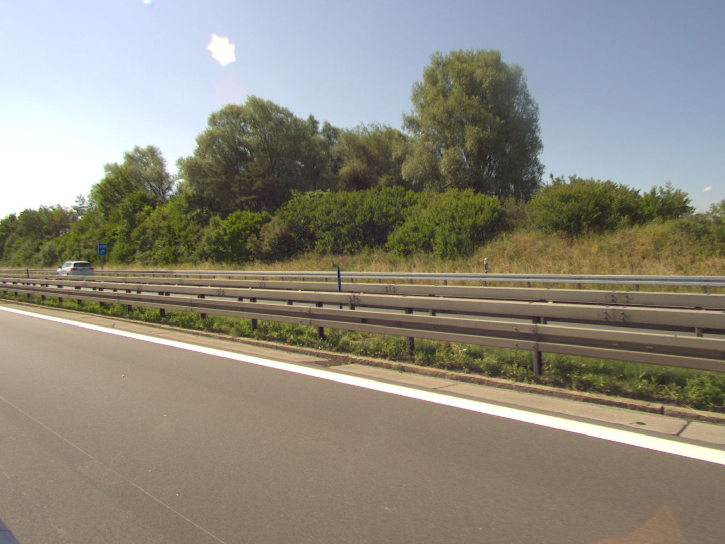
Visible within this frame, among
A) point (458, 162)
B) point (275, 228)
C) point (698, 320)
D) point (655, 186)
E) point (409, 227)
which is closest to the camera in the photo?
point (698, 320)

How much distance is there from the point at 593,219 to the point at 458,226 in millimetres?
7548

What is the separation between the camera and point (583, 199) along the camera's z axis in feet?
84.5

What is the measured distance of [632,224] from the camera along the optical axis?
24840 mm

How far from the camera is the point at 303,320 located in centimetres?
866

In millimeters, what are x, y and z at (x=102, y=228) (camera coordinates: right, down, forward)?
(-35794, -5880, 70142)

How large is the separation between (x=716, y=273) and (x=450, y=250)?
43.7ft

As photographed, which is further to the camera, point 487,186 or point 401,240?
point 487,186

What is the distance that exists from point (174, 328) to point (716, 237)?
69.7 ft

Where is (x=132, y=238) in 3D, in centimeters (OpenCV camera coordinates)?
(-2661, -376, 5887)

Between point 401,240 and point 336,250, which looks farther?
point 336,250

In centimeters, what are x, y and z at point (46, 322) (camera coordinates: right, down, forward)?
(-825, 128, 1339)

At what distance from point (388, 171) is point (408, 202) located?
83.8 feet

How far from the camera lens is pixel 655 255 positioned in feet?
71.4

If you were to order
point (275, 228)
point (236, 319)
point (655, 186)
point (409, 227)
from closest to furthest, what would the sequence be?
point (236, 319) → point (655, 186) → point (409, 227) → point (275, 228)

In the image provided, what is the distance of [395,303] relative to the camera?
7.52 metres

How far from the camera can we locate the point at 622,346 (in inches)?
205

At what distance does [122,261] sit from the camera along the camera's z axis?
62004mm

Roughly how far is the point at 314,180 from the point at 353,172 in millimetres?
5262

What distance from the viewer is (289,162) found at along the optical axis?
55.1m

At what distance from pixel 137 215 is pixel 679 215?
5868cm

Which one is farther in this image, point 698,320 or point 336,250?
point 336,250

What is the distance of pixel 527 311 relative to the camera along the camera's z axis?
20.3ft
